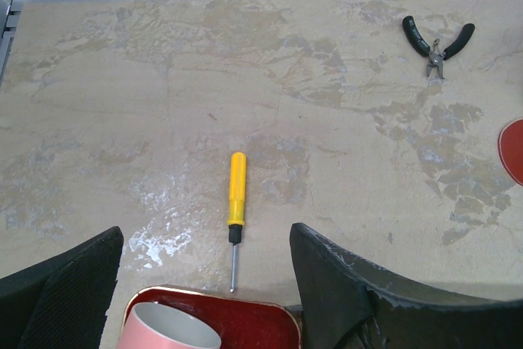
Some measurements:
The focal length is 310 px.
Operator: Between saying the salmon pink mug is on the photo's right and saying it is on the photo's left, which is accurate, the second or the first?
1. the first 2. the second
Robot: 2
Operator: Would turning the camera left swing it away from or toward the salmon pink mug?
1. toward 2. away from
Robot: 1
